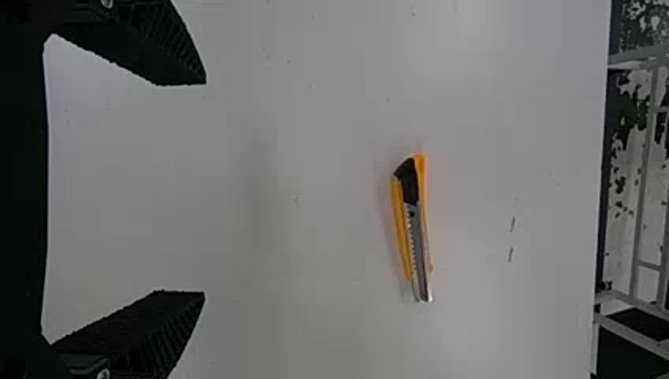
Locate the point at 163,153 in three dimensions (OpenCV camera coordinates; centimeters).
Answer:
(-13.6, -2.7, 27.0)

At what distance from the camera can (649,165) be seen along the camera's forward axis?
1500 mm

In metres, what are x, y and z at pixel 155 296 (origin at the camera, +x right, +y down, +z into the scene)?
(-0.086, 0.052, 0.163)

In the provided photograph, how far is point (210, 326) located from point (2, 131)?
264mm

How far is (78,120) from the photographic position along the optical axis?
9.85 inches

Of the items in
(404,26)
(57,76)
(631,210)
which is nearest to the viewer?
(57,76)

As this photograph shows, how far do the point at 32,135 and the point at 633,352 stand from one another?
239.8 cm

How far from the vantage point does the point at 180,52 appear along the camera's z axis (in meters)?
0.148

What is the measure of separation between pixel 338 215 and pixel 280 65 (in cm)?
14.3

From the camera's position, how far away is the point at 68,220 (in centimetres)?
25.7

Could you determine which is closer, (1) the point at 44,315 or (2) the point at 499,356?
(1) the point at 44,315

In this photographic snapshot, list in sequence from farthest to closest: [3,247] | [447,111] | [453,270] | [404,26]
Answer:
[453,270] > [447,111] > [404,26] > [3,247]

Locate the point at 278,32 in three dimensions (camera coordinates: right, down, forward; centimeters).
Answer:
(-4.7, -12.9, 28.3)

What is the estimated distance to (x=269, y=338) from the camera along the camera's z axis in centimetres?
32.0

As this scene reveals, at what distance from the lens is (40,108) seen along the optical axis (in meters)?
0.083

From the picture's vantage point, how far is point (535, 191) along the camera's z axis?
392 millimetres

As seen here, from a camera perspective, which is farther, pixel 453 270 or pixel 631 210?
pixel 631 210

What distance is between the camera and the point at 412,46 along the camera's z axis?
0.320 metres

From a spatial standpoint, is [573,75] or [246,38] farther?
[573,75]

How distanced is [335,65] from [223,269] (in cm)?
20.4

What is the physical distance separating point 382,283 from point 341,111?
0.578 ft

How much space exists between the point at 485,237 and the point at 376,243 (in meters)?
0.132

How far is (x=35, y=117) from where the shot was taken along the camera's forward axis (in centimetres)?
8.1
